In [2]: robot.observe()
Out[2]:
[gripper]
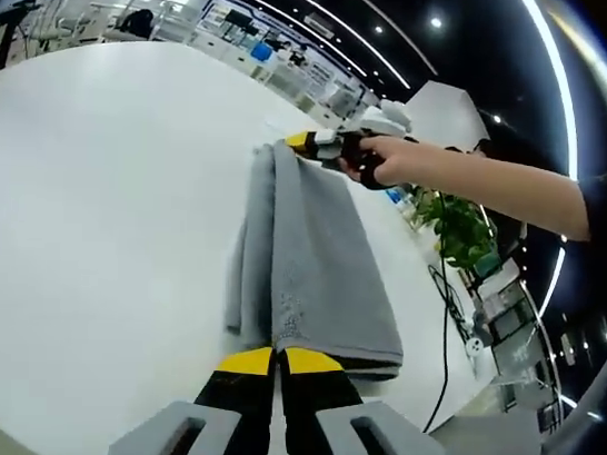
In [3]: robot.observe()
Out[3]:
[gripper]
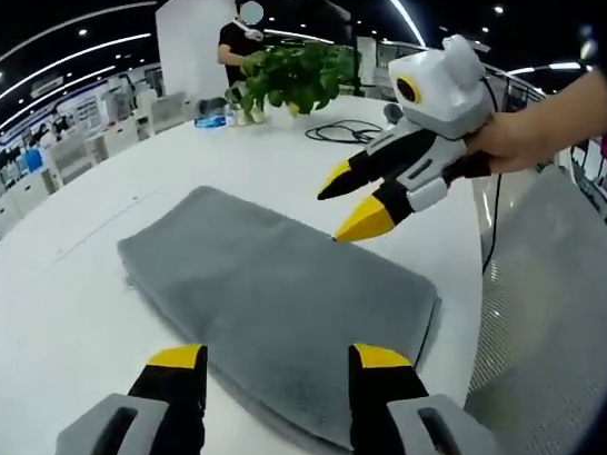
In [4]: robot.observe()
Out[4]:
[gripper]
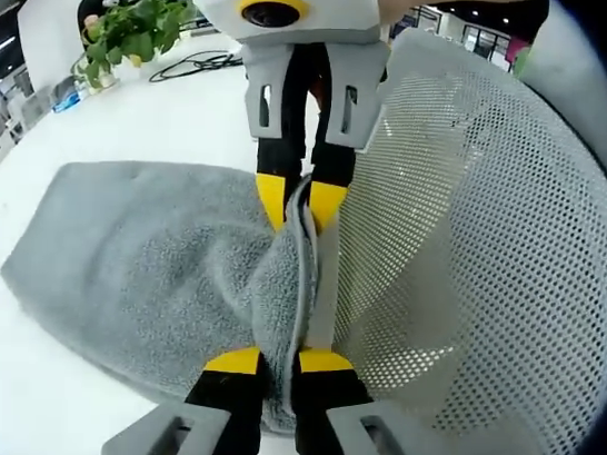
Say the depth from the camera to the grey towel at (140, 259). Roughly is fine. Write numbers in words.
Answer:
thirteen centimetres
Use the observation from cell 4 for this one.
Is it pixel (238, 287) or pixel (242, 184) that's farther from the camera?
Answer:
pixel (242, 184)
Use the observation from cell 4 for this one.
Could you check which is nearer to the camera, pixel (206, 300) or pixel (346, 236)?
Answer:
pixel (206, 300)
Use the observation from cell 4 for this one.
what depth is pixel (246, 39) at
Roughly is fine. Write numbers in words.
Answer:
nine centimetres
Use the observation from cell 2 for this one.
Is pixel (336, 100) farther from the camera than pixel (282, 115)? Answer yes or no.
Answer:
yes
